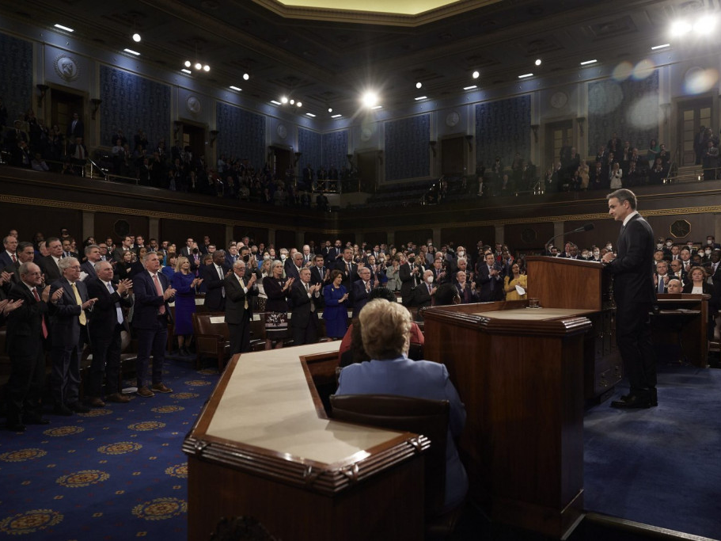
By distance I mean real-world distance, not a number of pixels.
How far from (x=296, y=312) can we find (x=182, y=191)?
8.29 m

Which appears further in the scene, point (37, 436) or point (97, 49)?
point (97, 49)

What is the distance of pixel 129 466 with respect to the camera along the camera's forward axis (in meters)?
3.23

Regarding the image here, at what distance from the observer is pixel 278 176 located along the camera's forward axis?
19.1 meters

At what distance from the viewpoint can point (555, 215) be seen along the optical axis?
44.3ft

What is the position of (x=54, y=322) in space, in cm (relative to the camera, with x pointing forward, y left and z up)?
(448, 265, -45)

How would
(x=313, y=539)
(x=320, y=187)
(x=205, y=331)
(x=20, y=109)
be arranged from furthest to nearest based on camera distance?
(x=320, y=187) > (x=20, y=109) > (x=205, y=331) > (x=313, y=539)

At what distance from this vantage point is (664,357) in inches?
235

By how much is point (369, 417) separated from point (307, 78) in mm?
16951

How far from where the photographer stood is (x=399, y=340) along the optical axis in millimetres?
1793

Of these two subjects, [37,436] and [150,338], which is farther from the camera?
[150,338]

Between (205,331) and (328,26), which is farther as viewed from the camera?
(328,26)

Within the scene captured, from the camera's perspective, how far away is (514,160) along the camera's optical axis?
16369 mm

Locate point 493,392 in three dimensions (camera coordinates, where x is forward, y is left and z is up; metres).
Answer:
(2.08, -0.52, -0.48)

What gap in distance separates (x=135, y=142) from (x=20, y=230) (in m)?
4.45

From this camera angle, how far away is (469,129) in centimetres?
1781

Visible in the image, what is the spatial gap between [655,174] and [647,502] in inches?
467

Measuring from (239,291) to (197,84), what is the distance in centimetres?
1252

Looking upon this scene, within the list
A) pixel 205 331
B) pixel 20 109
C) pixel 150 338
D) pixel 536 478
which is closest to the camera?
pixel 536 478

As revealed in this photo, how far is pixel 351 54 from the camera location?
600 inches

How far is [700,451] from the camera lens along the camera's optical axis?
2.93 meters

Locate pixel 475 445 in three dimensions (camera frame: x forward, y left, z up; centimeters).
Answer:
(217, -47, -72)

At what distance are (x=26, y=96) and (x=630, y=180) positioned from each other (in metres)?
14.6
